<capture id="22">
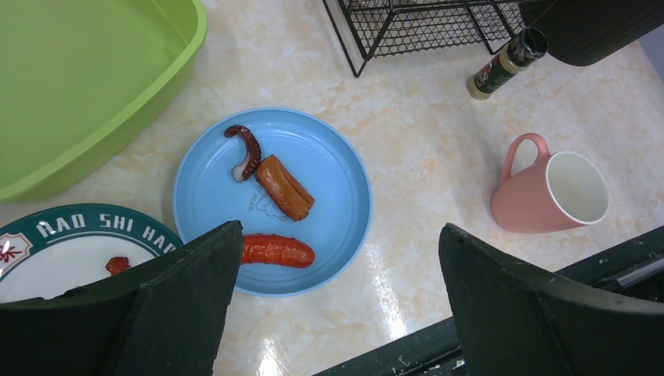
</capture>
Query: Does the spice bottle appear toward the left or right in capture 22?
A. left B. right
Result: B
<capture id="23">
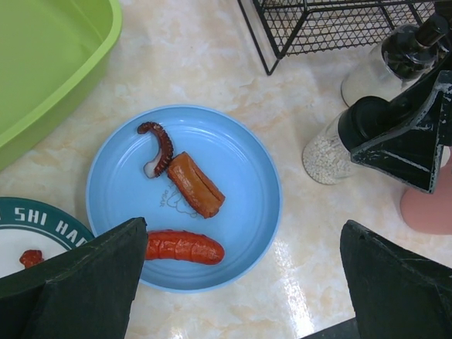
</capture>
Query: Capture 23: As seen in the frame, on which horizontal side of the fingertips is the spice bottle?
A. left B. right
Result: B
